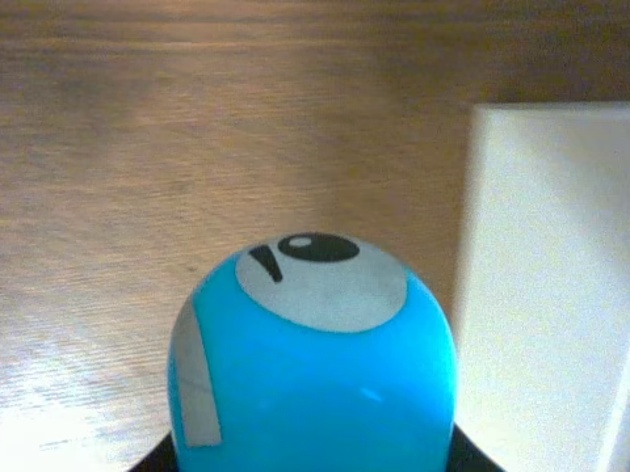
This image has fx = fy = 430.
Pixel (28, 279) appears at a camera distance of 166 mm.
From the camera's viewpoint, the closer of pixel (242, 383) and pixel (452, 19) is pixel (242, 383).
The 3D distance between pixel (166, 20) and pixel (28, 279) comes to 111 mm.
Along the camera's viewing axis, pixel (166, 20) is 145 mm out.
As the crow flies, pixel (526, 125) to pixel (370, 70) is 62 mm.
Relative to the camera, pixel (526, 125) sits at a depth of 158 mm.
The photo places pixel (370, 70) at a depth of 160 mm.
